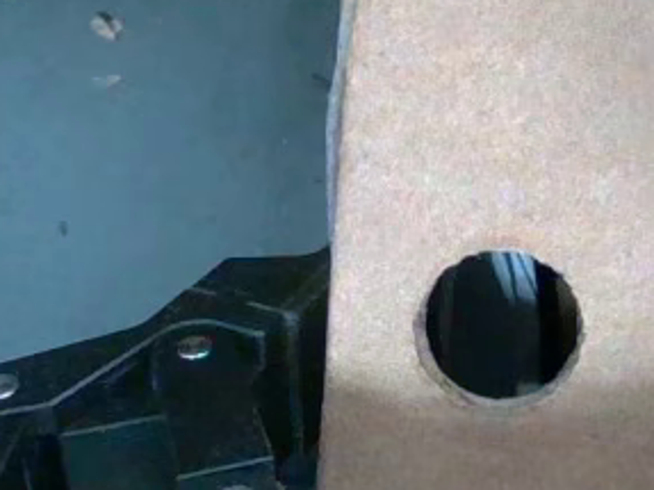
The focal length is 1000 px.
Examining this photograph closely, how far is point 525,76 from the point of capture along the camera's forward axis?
11.8 centimetres

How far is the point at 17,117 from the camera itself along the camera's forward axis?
1.191 ft

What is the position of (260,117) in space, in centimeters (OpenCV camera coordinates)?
(-2.3, -4.6, 36.2)

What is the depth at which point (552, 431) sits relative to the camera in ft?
0.40

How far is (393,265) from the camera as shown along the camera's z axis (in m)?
0.12

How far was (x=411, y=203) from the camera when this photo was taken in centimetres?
12.2

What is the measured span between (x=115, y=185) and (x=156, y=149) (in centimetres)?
2.0

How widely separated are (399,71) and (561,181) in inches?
0.94

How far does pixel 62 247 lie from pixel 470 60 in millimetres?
277

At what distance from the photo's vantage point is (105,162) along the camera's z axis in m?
0.37

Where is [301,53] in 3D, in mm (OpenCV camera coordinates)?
(-8, -69, 357)

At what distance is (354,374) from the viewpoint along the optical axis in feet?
0.41

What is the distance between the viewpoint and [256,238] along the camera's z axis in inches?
14.53

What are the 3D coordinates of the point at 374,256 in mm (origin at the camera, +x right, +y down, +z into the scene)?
(6, 1, 123)

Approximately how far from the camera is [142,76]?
0.36 meters

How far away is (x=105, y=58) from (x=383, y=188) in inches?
10.16
